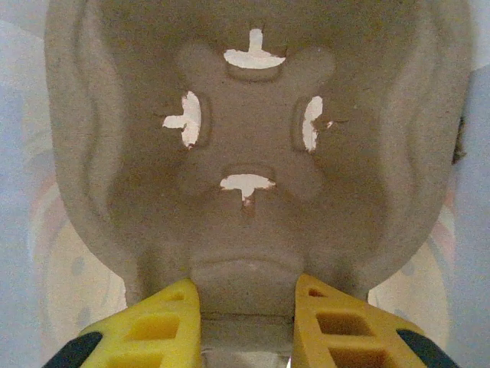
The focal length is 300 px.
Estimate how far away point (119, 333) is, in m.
0.06
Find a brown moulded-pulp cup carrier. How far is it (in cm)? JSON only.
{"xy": [245, 153], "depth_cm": 13.2}
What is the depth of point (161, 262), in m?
0.09
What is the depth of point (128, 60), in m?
0.09
